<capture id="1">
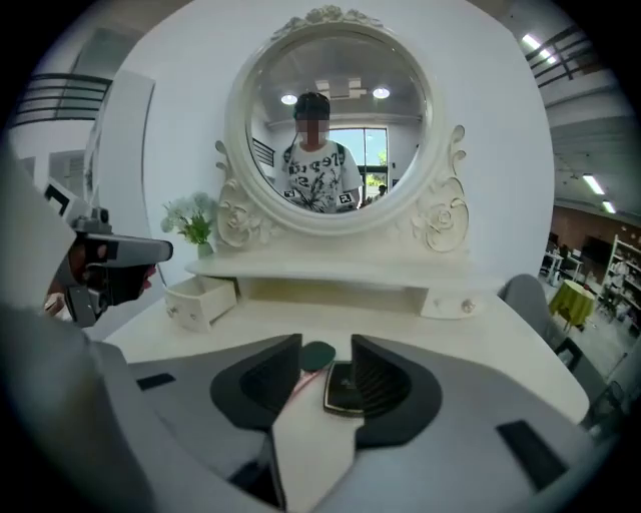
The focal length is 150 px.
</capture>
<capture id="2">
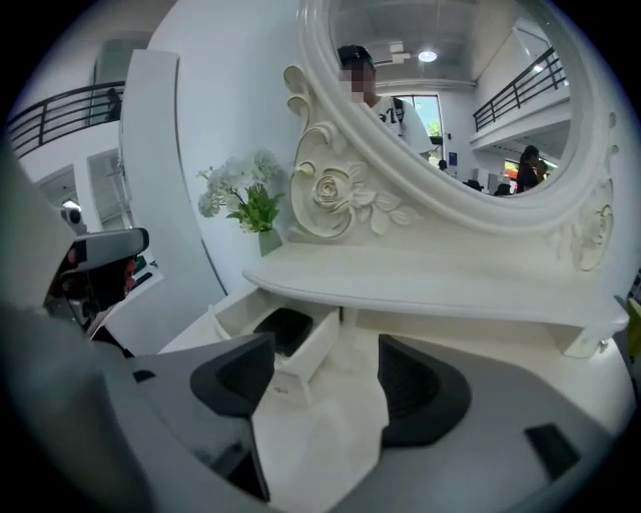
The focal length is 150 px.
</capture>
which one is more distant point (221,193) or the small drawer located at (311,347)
point (221,193)
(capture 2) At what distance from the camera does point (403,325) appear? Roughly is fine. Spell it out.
twenty centimetres
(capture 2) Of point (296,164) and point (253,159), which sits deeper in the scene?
point (296,164)
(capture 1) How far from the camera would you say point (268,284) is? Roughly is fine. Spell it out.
forty centimetres
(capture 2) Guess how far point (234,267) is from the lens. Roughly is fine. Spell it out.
fifty-eight centimetres
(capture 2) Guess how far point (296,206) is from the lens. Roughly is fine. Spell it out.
twenty-seven centimetres
